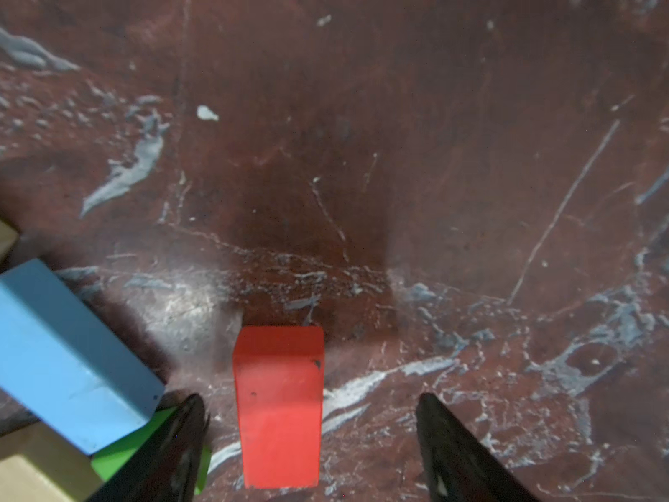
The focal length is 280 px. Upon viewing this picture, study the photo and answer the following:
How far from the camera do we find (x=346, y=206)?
89mm

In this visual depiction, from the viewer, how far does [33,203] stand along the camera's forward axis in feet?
0.247

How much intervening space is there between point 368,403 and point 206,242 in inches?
3.52

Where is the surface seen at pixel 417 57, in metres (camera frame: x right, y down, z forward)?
(0.022, -0.048, 0.077)

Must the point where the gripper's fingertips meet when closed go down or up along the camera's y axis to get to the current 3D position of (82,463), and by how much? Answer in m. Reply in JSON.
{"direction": "down", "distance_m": 0.033}

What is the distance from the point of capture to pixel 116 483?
58 millimetres

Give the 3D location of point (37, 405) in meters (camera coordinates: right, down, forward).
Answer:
(-0.096, 0.047, 0.083)

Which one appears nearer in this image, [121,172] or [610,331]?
[121,172]

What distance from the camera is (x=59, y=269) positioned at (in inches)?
3.28

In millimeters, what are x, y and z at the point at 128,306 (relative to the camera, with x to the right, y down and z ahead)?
(-71, 18, 91)

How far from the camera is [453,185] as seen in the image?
9.1cm

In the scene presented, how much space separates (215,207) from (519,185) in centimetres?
9.5

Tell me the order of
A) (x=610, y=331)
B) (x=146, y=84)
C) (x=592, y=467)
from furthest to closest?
(x=592, y=467) → (x=610, y=331) → (x=146, y=84)

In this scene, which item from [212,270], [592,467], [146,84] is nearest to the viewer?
[146,84]

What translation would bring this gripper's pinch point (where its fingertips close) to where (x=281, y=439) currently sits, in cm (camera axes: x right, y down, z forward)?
(-1.1, 1.4, 0.5)

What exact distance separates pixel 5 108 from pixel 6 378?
74mm

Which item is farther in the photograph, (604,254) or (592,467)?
(592,467)

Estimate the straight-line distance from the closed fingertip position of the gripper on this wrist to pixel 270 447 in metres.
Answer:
0.025

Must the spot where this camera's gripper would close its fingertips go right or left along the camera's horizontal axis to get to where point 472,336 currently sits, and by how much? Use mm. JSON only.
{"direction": "right", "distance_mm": 60}

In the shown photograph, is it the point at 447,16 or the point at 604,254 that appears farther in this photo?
the point at 604,254

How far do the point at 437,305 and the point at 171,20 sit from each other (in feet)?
0.372

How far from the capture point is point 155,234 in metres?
0.084

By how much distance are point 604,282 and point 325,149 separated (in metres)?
0.112

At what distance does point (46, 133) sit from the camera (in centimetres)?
7.0

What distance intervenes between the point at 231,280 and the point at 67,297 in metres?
0.052

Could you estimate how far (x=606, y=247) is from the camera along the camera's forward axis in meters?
0.107

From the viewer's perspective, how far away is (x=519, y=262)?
0.104 meters
